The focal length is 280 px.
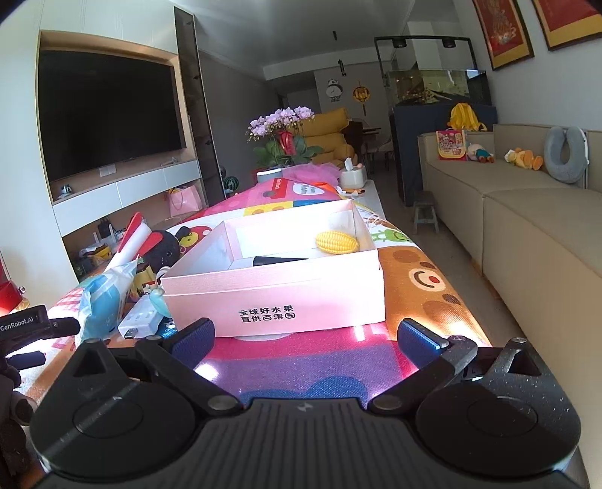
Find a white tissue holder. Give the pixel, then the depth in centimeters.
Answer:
(354, 175), 135.5 centimeters

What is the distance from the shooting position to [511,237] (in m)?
0.768

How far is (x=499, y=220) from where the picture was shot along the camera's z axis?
0.847 metres

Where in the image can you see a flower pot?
[285, 145]

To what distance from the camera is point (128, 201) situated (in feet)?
5.763

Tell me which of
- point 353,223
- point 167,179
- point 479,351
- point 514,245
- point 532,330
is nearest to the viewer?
point 479,351

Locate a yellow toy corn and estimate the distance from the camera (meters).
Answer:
(337, 243), 0.370 meters

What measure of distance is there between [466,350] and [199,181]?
9.558 feet

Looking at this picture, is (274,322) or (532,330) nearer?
(274,322)

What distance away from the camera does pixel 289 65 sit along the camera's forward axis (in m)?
4.720

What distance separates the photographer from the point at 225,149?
11.949 ft

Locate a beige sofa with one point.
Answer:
(527, 218)

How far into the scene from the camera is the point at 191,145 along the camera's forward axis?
254.7cm

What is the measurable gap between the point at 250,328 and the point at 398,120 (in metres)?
2.338

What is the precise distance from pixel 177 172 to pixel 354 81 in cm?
441.9

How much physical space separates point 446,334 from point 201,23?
422.4 cm

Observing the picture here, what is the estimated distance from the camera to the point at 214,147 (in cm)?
299.9

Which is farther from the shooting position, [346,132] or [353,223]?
[346,132]

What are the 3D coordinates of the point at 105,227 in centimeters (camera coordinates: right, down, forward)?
(-155.3, -21.0, 177.4)

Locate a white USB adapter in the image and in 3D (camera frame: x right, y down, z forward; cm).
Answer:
[139, 324], at (-18.1, 7.6, 26.2)

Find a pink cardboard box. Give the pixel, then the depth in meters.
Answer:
[275, 297], 0.230 meters

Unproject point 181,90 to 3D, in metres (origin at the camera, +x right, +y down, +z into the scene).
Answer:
(-1.270, -1.685, 2.327)

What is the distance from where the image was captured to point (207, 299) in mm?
234
